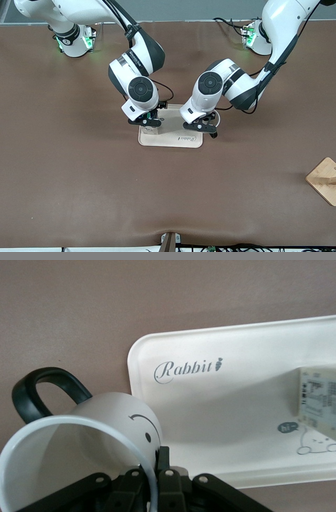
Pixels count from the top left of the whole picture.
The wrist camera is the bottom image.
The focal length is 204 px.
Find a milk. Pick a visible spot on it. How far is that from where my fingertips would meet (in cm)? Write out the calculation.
Where the fingertips would meet: pixel (156, 465), depth ≈ 16.4 cm
Milk: pixel (317, 399), depth ≈ 21.8 cm
Forward = object depth − fingertip depth = 21.8 − 16.4 = 5.4 cm
Right of the fingertips ≈ 17.0 cm
Down from the fingertips ≈ -5.0 cm
Distance = √(forward² + right² + down²) = √(5.4² + 17.0² + (-5.0)²) = 18.5 cm
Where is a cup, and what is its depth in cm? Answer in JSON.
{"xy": [116, 423], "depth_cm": 11.8}
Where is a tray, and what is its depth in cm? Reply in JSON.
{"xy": [236, 391], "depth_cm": 26.4}
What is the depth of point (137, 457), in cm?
11.6
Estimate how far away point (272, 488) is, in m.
0.298
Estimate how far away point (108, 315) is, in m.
0.245
